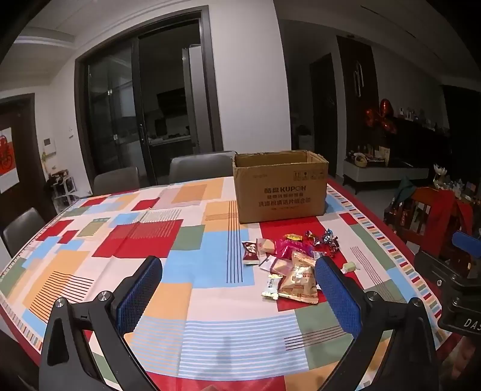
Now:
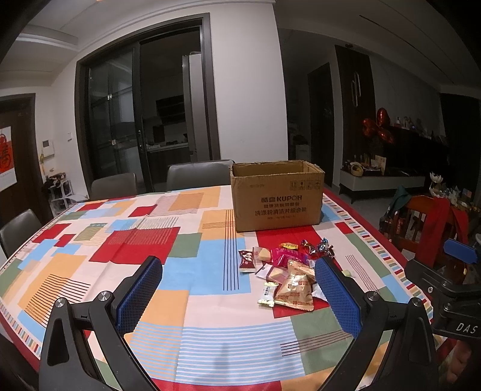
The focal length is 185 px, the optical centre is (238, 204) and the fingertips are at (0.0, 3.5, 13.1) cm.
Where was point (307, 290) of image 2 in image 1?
[311, 282]
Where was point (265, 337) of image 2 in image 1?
[268, 330]
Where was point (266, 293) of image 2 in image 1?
[269, 285]
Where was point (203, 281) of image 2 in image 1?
[206, 273]
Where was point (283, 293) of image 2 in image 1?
[287, 285]
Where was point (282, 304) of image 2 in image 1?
[286, 296]
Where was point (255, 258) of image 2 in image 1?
[258, 250]
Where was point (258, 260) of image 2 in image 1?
[261, 251]
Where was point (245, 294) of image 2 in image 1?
[248, 287]
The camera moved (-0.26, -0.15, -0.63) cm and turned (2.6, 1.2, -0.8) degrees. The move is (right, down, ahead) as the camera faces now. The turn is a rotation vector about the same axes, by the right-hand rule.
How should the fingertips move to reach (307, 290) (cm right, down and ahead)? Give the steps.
Match in image 1: (311, 282)
Lens distortion: too large to triangulate
Estimated depth ≈ 25.8 cm
Right of the camera ≈ 11.0 cm
Down from the camera ≈ 13.7 cm
Offset = (right, down, depth) − fingertips = (11.0, 13.7, 25.8) − (0.0, 3.5, 13.1) = (11.0, 10.2, 12.7) cm
If I closed now, would that point be between the fingertips? no
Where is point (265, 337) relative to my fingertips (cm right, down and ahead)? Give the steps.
Match in image 1: (268, 330)
Lens distortion: too large to triangulate
Estimated depth ≈ 21.5 cm
Right of the camera ≈ 3.9 cm
Down from the camera ≈ 19.1 cm
Offset = (right, down, depth) − fingertips = (3.9, 19.1, 21.5) − (0.0, 3.5, 13.1) = (3.9, 15.6, 8.4) cm
If I closed now, would that point be between the fingertips? no
